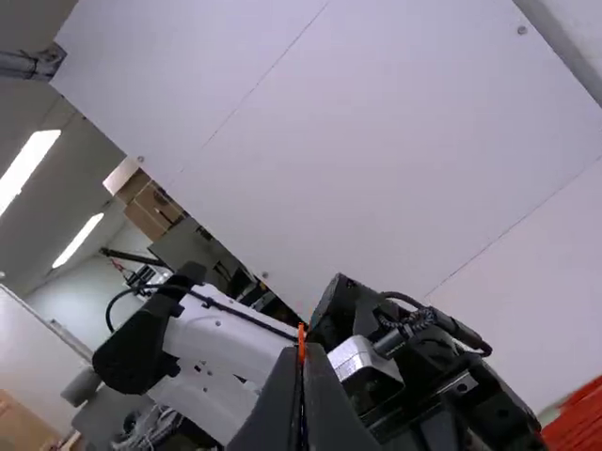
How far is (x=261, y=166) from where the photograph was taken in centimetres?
81.1

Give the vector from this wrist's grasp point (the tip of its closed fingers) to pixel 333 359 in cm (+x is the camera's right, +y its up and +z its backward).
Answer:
(1.8, -4.2, -12.4)

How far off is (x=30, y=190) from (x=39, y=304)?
1.635 meters

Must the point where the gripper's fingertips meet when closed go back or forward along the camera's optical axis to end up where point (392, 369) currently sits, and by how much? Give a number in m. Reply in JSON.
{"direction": "forward", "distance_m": 0.121}

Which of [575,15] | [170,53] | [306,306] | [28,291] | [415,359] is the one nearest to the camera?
[415,359]

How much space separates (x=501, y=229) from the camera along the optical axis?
2.593 ft

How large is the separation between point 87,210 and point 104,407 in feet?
8.034

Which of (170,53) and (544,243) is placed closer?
(544,243)

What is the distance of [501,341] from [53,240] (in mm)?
4516

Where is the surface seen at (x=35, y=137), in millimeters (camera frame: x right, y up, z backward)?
(-1964, 680, -2686)

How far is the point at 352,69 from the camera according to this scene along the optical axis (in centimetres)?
73.7

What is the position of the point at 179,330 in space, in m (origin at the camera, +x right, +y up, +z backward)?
(-0.113, -0.092, -0.337)

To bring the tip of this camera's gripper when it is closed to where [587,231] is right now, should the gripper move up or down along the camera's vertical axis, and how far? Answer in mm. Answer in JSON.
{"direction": "up", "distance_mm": 32}

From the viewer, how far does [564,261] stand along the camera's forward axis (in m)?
0.605

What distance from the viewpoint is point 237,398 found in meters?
0.394

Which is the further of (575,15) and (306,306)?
(306,306)

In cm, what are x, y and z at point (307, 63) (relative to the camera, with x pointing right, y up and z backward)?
(1.0, 33.6, -74.1)

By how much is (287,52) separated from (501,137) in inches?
18.39

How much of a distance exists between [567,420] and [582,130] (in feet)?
1.886

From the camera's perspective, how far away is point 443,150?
2.501 ft

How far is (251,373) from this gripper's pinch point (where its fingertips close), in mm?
274

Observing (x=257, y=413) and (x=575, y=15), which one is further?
(x=575, y=15)

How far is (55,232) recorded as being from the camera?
3.881m

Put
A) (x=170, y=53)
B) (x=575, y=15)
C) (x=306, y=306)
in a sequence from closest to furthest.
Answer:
(x=575, y=15)
(x=170, y=53)
(x=306, y=306)

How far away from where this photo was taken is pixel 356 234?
0.830 m

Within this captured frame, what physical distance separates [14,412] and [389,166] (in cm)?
449.0

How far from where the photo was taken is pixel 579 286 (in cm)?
54.7
